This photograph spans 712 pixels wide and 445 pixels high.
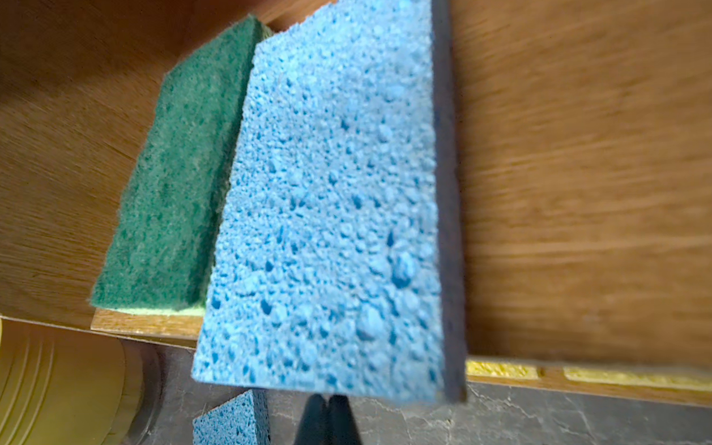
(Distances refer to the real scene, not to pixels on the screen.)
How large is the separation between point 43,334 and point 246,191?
342mm

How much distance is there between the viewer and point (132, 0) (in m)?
0.21

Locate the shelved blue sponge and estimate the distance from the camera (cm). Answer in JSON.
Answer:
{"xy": [331, 175], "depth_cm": 10.2}

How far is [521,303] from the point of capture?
0.272 feet

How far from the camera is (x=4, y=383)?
28.7 centimetres

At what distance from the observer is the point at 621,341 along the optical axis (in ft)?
0.24

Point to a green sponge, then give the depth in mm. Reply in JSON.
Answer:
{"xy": [173, 175], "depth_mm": 145}

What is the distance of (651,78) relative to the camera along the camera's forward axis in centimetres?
8.3

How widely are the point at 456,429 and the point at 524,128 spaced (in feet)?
0.66

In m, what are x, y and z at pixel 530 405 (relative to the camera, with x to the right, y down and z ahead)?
(0.094, 0.094, 0.227)

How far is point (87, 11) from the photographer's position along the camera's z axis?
0.623 feet

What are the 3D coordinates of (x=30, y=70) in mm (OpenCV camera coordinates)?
(-159, -69, 168)

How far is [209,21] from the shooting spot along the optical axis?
0.22 m

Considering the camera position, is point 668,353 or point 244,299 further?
point 244,299

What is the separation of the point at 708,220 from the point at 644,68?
33mm

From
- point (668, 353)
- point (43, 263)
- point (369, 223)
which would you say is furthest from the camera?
point (43, 263)

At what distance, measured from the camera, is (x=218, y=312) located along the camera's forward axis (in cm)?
10.9

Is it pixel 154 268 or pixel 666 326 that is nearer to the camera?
pixel 666 326

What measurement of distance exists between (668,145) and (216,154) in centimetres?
12.4
